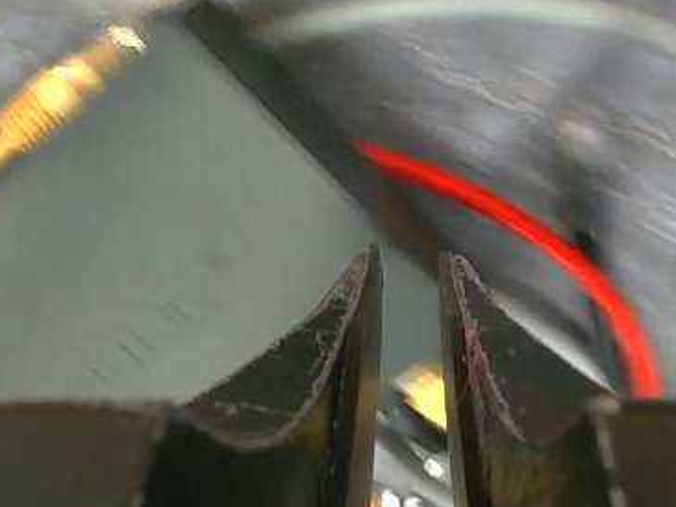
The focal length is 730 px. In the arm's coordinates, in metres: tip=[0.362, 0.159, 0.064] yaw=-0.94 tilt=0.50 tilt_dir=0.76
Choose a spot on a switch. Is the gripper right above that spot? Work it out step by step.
Switch: at (108, 261)
Where the gripper would land: (415, 228)
Offset right in the image ≈ -0.071 m
Offset up in the image ≈ -0.006 m
Image right, in the arm's axes = (cos(yaw), sin(yaw)) = (cos(-0.94), sin(-0.94)) = (0.590, -0.808)
Image up, in the arm's axes = (-sin(yaw), cos(yaw)) = (0.808, 0.590)
Move = offset right × image right + offset up × image up = -0.071 × (0.590, -0.808) + (-0.006) × (0.808, 0.590) = (-0.047, 0.054) m
Goal = tip + move = (0.362, 0.159) + (-0.047, 0.054) = (0.315, 0.213) m
Distance to move = √((-0.047)² + 0.054²) = 0.072 m
Lined up (within 0.02 m)? 0.072 ≥ 0.02, so no
